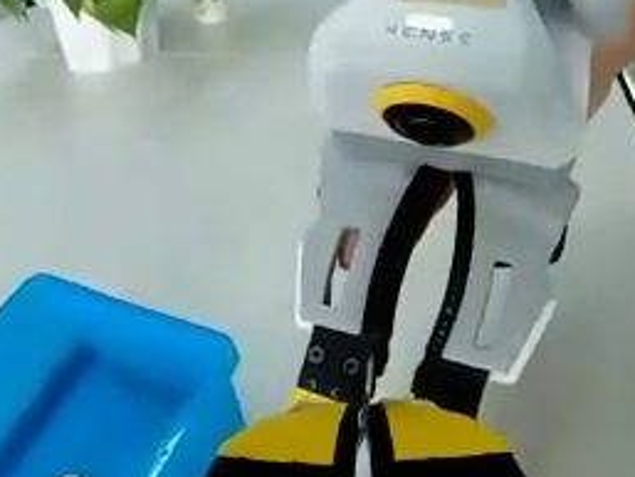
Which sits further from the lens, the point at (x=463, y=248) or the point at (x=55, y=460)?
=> That would be the point at (x=55, y=460).
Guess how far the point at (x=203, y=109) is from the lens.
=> Estimated at 484 mm.
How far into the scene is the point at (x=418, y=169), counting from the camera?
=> Somewhere near 166 mm.
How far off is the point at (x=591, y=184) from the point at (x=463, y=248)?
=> Around 246 mm, point to point.
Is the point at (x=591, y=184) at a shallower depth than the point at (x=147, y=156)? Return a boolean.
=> true
